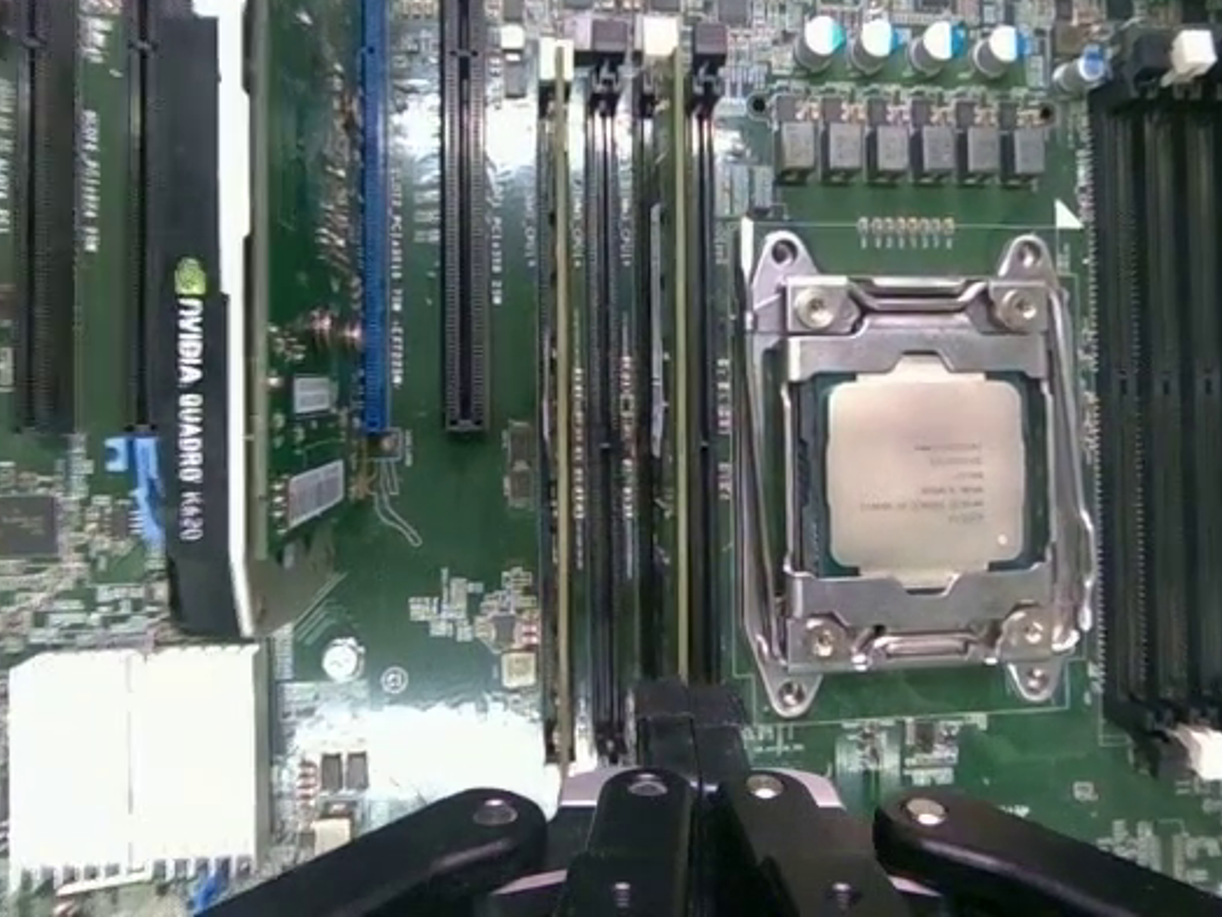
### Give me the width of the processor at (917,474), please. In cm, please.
Best guess: 4.4 centimetres.

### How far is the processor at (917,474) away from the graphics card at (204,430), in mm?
Around 138 millimetres, point to point.

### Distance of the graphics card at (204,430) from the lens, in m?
0.119 metres or so.

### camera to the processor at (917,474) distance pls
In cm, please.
About 19.4 centimetres from the camera.

